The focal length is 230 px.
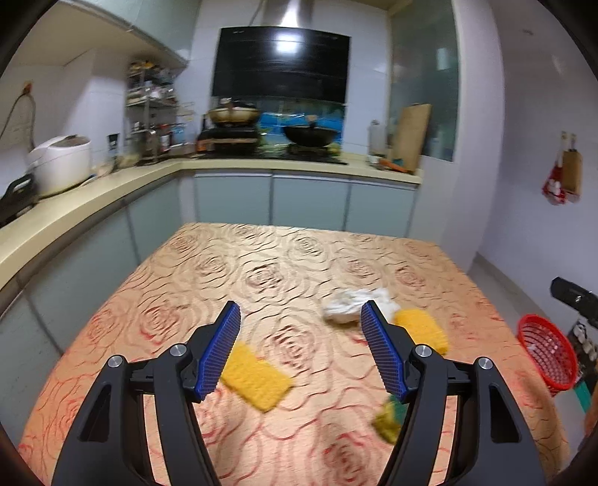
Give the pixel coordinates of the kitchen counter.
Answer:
[93,194]

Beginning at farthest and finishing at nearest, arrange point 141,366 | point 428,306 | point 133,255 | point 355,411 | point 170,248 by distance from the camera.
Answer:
point 133,255 > point 170,248 > point 428,306 > point 355,411 > point 141,366

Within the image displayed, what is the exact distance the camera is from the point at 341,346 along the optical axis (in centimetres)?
24.7

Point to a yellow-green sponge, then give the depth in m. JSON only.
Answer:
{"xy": [391, 416], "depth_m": 0.147}

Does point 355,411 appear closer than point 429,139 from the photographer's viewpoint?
Yes

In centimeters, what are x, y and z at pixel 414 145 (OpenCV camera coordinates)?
(60.6, -53.6, 101.1)

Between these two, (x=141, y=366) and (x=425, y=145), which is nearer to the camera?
(x=141, y=366)

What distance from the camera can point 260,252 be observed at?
430mm

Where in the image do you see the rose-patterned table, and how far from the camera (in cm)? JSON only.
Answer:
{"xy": [280, 261], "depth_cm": 40.7}

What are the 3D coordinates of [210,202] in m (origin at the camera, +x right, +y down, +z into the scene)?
(-0.412, -0.218, 1.010)

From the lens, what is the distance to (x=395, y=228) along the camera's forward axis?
1166 millimetres

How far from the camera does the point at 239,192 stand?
100.4cm

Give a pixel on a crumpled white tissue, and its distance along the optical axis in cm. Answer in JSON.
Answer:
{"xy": [351, 305], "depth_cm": 25.6}

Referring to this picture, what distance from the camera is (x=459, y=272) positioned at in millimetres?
414

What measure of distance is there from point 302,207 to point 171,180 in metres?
0.61

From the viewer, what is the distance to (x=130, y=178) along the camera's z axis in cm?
57.7

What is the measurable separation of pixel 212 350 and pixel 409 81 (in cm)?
157.2

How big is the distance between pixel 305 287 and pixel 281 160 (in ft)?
2.62

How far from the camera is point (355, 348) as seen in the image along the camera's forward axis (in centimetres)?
24.4

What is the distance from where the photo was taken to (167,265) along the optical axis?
1.188 ft

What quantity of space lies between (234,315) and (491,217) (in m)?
2.61
